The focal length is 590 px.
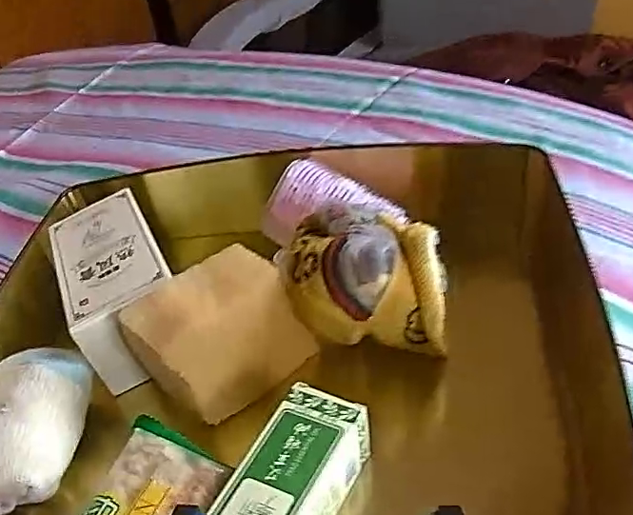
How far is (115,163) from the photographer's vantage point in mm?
447

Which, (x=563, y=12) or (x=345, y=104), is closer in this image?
(x=345, y=104)

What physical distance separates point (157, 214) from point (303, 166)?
0.101m

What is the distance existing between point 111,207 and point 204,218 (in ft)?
0.189

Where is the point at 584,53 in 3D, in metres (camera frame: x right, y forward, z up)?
(0.292, 0.578, 0.237)

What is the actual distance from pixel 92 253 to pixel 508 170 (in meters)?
0.217

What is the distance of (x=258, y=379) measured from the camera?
9.98 inches

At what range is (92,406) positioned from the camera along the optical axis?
0.887ft

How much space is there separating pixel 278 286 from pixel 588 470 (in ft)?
0.482

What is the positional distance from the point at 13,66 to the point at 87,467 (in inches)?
28.82

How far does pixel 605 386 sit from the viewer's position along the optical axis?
0.623ft

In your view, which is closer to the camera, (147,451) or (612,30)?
(147,451)

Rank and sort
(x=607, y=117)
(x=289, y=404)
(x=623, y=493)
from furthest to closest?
(x=607, y=117) → (x=289, y=404) → (x=623, y=493)

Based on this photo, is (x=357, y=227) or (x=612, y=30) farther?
(x=612, y=30)

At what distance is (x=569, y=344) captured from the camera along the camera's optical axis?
0.779ft

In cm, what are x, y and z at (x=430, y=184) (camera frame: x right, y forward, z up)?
(6.1, 31.1, 4.0)

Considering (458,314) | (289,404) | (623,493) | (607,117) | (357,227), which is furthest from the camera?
(607,117)

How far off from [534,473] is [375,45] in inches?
38.41

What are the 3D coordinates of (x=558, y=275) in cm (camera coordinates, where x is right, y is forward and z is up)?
(11.1, 25.5, -0.5)

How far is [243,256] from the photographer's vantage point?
25.2 centimetres

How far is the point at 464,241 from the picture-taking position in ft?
1.036

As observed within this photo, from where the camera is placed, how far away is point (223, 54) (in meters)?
0.586

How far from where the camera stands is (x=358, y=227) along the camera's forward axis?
24.0 centimetres
